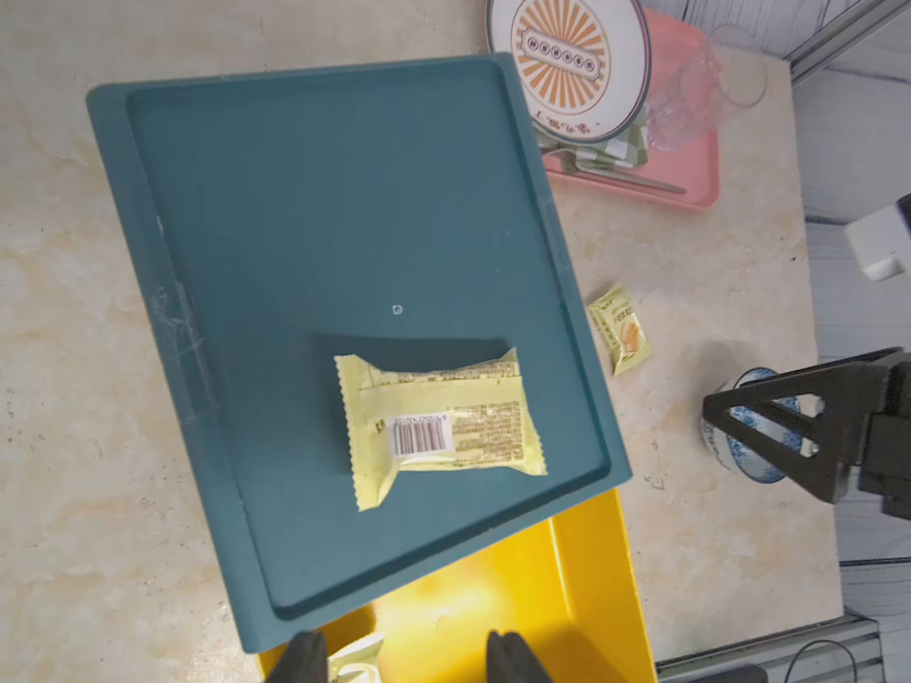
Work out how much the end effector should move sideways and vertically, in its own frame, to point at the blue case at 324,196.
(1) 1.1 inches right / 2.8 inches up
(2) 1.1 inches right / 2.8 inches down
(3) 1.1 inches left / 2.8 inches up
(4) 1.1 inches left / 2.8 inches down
(3) 1.1 inches left / 2.8 inches up
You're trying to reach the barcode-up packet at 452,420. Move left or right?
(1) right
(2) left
(1) right
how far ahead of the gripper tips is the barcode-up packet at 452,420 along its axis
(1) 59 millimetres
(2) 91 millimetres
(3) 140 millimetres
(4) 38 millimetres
(2) 91 millimetres
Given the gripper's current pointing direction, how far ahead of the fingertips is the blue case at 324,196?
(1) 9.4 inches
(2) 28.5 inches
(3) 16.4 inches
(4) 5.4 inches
(4) 5.4 inches
